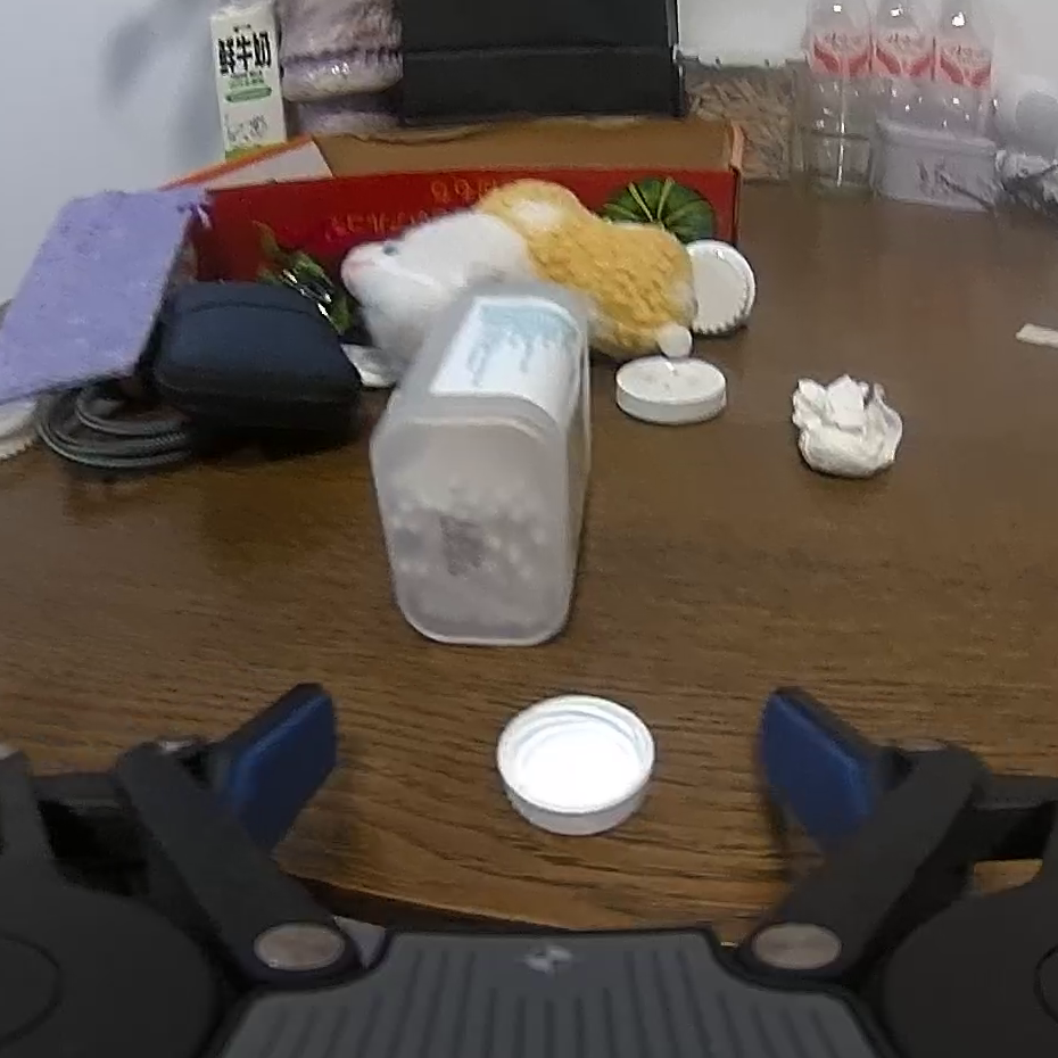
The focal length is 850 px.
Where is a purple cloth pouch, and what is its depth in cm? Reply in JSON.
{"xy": [91, 298], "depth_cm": 34.1}
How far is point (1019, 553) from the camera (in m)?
0.223
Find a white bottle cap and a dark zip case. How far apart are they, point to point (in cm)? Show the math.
White bottle cap: at (577, 765), depth ≈ 15.8 cm
Dark zip case: at (256, 361), depth ≈ 27.3 cm
Gap across the image ≈ 14.4 cm
Depth gap = 27.3 - 15.8 = 11.5 cm
Distance = sqrt(gap across the image^2 + depth gap^2) = sqrt(14.4^2 + 11.5^2) = 18.4 cm
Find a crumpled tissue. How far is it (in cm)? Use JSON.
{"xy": [848, 427], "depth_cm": 26.0}
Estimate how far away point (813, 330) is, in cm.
38.0
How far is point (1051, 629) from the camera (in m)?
0.195
